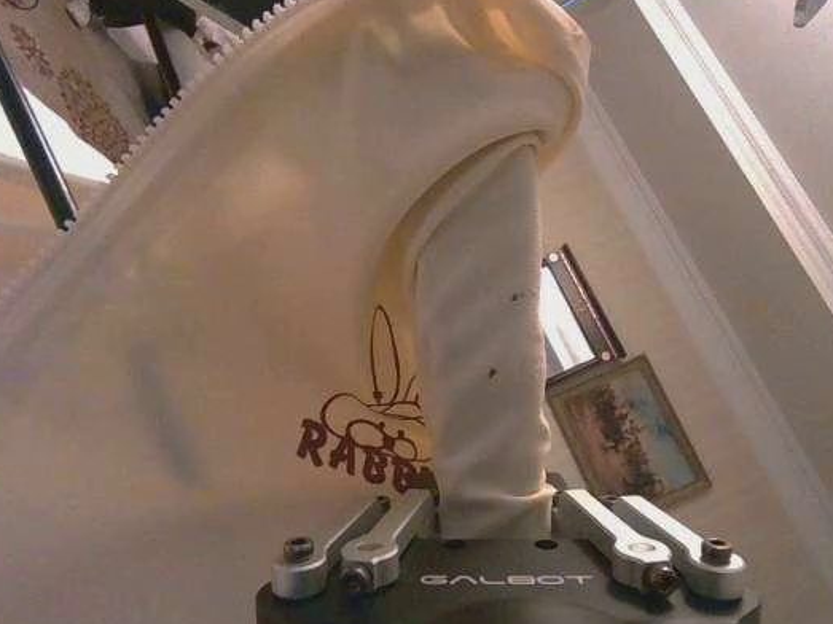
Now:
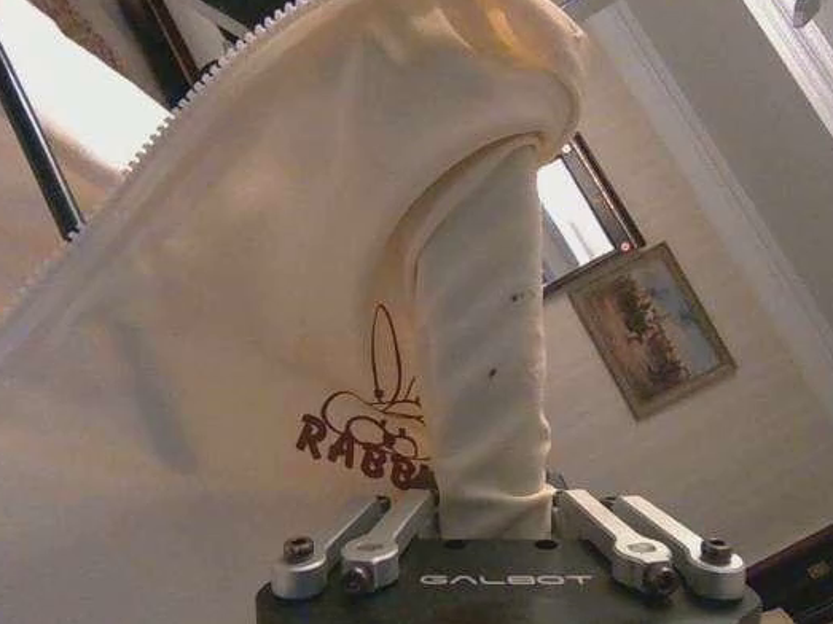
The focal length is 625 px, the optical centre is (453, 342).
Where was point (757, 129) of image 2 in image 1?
[735, 256]
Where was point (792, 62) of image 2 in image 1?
[767, 199]
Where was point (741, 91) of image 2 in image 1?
[721, 219]
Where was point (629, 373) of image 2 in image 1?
[604, 483]
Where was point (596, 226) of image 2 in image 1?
[579, 335]
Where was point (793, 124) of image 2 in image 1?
[769, 255]
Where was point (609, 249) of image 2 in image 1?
[590, 357]
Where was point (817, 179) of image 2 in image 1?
[791, 307]
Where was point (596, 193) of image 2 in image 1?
[580, 303]
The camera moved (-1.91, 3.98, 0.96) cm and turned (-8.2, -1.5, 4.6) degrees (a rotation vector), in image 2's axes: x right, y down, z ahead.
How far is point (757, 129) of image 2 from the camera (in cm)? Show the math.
Same point in image 1: (735, 256)
Lens distortion: small
With the camera's turn undone = (735, 256) rotated by (8.2, 1.5, -4.6) degrees = (753, 136)
Parallax in y = 136 − 129 = 7 px, too small to triangulate
Depth by eye ≈ 303.6 cm
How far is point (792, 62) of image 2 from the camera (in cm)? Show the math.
Same point in image 1: (767, 199)
Lens distortion: small
With the camera's turn undone = (767, 199) rotated by (8.2, 1.5, -4.6) degrees = (787, 71)
Parallax in y = 71 − 62 = 9 px, too small to triangulate
Depth by eye ≈ 255.3 cm
